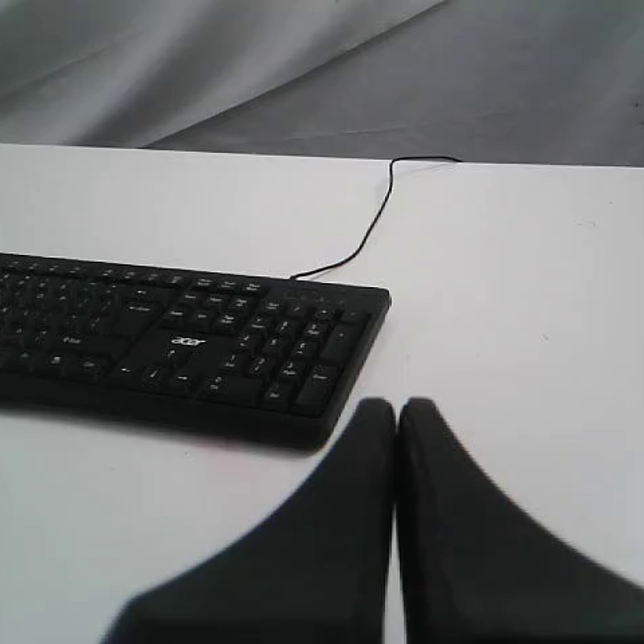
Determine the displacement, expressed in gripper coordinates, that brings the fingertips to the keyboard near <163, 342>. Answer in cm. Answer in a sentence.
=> The TCP reaches the keyboard near <163, 342> after a tool-frame translation of 14.1 centimeters to the left, 10.2 centimeters down and 28.4 centimeters forward.
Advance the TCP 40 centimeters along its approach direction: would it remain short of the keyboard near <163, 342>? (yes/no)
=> no
